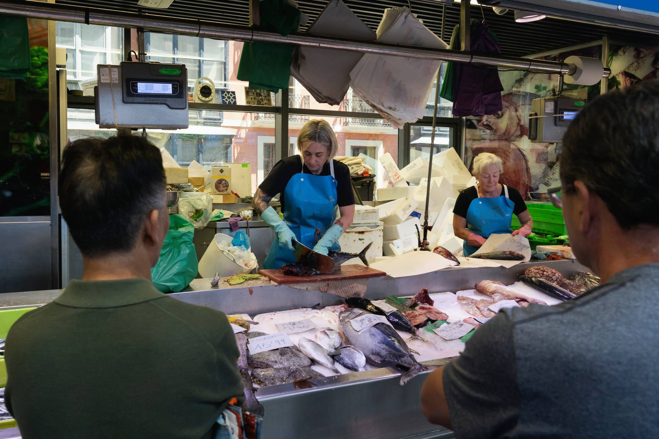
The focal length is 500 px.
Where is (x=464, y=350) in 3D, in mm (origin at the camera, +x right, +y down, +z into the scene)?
(251, 243, 932)

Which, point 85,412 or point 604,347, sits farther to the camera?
point 85,412

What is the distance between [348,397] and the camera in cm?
192

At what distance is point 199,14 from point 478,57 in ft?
10.9

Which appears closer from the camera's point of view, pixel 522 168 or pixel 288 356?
pixel 288 356

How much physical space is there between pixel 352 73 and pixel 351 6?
203cm

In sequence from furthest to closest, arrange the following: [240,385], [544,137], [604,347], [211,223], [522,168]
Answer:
[522,168]
[211,223]
[544,137]
[240,385]
[604,347]

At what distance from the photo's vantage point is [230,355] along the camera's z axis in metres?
1.14

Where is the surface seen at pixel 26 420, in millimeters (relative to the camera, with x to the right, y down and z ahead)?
(-626, 414, 1034)

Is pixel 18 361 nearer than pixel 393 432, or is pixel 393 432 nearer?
pixel 18 361

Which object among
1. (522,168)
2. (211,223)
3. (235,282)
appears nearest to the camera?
(235,282)

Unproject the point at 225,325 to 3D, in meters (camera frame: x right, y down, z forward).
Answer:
(-0.24, 0.24, 1.13)

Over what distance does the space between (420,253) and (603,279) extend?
2711mm

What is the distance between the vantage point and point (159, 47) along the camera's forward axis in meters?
7.02

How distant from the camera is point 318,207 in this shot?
12.9ft

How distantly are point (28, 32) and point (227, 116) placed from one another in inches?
162

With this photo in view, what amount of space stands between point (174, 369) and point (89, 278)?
0.92ft

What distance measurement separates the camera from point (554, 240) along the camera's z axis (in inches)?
215

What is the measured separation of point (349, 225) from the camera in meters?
3.95

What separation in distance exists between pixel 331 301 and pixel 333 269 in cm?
21

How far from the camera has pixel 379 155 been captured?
8.56 m

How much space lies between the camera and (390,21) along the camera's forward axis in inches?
147

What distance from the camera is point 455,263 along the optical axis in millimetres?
3475
